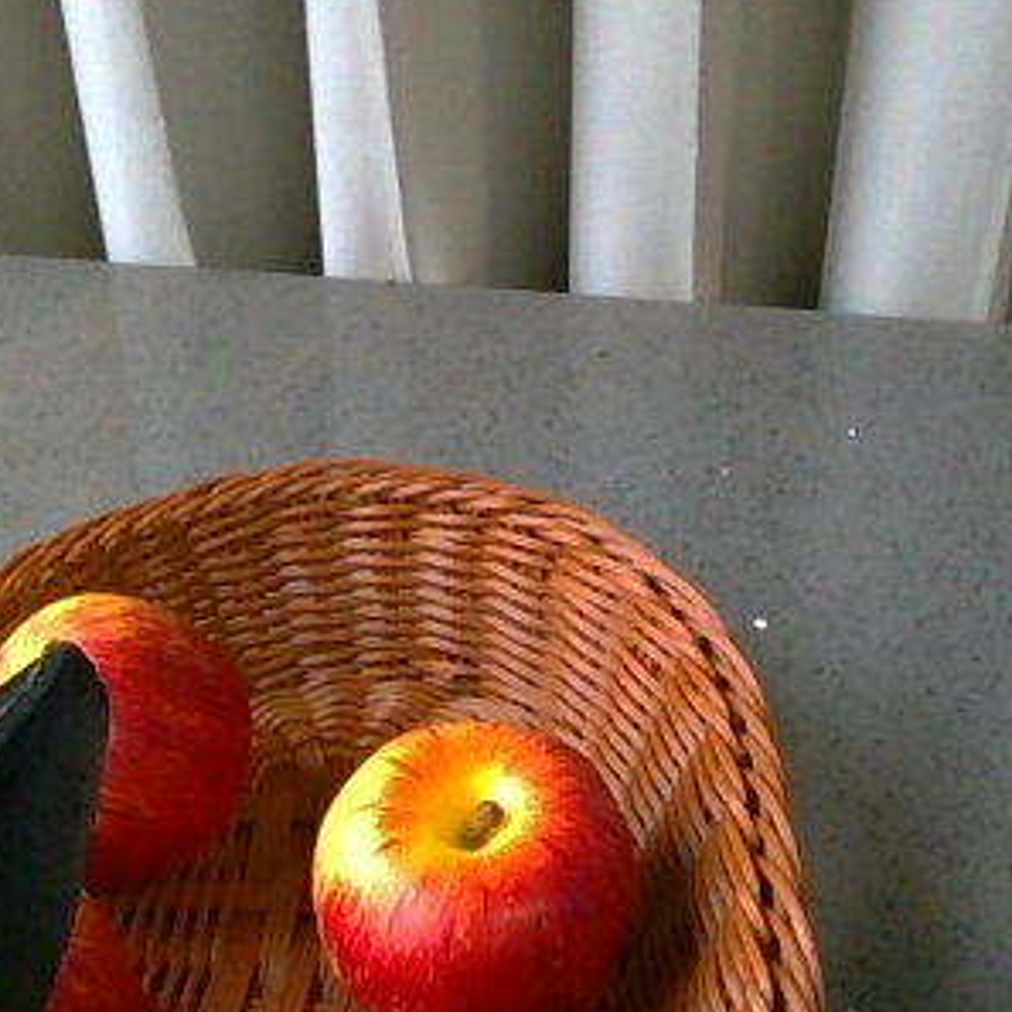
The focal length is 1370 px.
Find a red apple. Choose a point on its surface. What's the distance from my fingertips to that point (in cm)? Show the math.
Where the fingertips would meet: at (640, 695), depth ≈ 10.2 cm
Red apple: at (471, 867), depth ≈ 28.8 cm
Forward = object depth - fingertip depth = 28.8 - 10.2 = 18.6 cm
Right of the fingertips ≈ -1.9 cm
Down from the fingertips ≈ 7.6 cm
Distance = sqrt(forward^2 + right^2 + down^2) = sqrt(18.6^2 + (-1.9)^2 + 7.6^2) = 20.2 cm
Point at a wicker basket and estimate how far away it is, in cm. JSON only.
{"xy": [379, 594], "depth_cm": 43.4}
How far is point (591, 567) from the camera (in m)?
0.397
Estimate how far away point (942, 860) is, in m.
0.391
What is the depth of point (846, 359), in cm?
64.5
